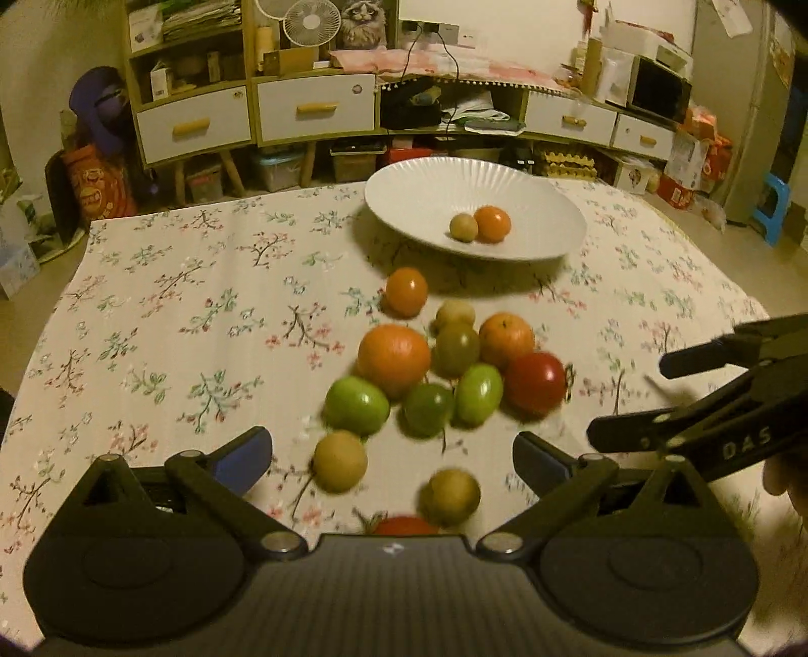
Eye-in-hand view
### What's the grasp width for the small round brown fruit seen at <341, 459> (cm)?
2.6

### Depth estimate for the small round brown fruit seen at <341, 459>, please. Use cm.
16.9

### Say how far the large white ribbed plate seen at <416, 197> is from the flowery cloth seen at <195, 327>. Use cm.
24.1

